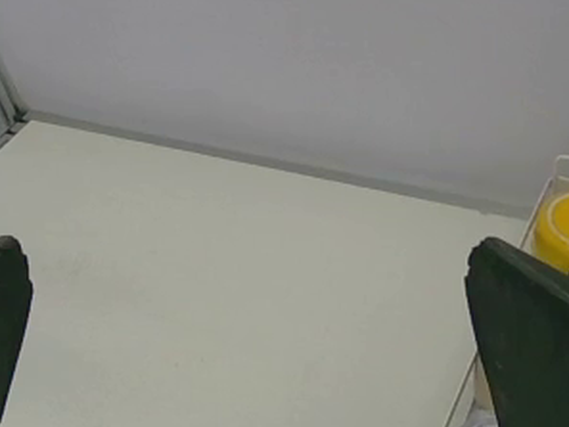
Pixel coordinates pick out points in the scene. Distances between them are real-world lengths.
Measure the point at <0, 219> to the point at <188, 389>, straight line. Reply in plain English. Answer: approx 0.399 metres
Distance from camera: which is greater, the point at <188, 389> or the point at <451, 157>? Reply in plain English. Answer: The point at <451, 157>.
In terms of depth, which comes first from the camera: the point at <81, 246> or the point at <508, 0>? Reply in plain English. Answer: The closer one is the point at <508, 0>.
